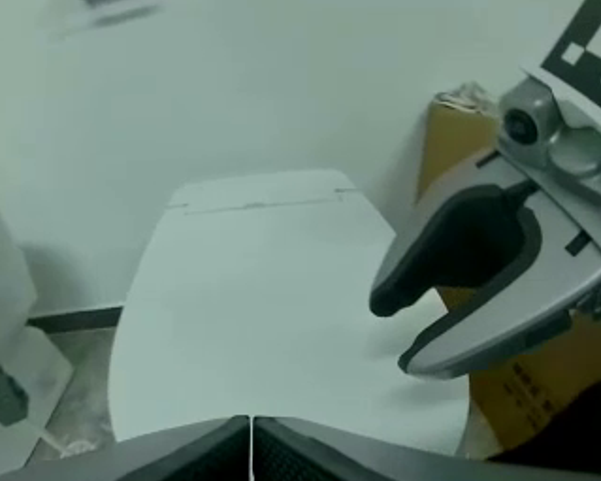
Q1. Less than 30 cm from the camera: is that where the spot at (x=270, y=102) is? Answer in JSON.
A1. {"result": false}

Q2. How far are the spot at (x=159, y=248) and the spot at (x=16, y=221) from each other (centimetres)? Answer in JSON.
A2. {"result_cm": 67.6}

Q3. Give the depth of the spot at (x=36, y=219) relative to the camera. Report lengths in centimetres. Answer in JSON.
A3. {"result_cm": 63.8}

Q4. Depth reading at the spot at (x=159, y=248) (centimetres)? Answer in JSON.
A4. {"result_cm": 41.3}

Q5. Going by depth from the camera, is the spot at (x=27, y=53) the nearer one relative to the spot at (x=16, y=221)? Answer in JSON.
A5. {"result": true}

